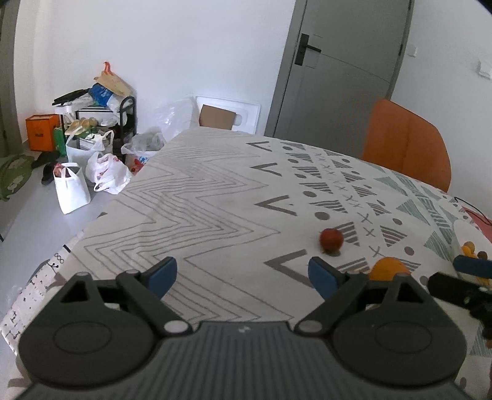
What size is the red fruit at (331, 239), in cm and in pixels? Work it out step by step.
Real size ≈ 2.2 cm
Edge pixels: (331, 228), (331, 252)
Size in the image = 252 − 228 = 24 px
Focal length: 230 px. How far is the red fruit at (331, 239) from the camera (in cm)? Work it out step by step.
Depth = focal length × real size ÷ size in the image = 230 × 2.2 ÷ 24 = 21.1 cm
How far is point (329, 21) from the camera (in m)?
1.06
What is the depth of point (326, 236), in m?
0.20
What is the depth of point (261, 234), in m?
0.21
